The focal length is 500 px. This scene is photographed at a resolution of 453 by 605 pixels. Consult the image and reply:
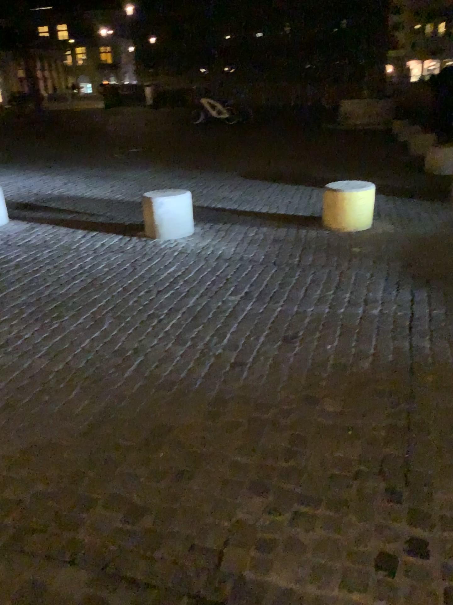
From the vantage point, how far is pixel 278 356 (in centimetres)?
278

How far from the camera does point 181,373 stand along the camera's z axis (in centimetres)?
265

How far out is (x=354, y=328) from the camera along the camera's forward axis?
3070 mm

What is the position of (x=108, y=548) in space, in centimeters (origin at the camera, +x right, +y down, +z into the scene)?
(-39, 85, 168)

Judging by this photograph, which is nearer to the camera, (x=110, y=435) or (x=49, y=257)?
(x=110, y=435)

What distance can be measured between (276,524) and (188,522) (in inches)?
12.0

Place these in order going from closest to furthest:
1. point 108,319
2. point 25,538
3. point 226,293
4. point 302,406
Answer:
point 25,538, point 302,406, point 108,319, point 226,293

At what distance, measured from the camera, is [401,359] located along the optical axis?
8.90ft

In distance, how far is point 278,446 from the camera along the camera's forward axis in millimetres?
2100

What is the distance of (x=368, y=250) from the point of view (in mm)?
4629

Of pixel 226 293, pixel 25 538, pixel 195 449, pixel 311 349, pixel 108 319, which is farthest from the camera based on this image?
pixel 226 293

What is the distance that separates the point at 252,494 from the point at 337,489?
318mm

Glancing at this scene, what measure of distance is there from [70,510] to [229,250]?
3.19 meters

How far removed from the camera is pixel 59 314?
3393 millimetres

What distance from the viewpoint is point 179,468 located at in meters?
2.01

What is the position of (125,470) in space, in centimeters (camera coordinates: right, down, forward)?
(-40, 70, 200)

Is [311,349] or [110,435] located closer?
[110,435]

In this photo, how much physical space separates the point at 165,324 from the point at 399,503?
1.83 meters

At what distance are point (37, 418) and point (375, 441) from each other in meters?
1.52

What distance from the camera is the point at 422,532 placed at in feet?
5.54

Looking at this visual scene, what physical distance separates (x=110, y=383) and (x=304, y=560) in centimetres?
135

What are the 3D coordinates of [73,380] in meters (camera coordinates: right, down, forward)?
(-0.80, 0.44, 2.62)

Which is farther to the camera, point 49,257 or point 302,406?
point 49,257
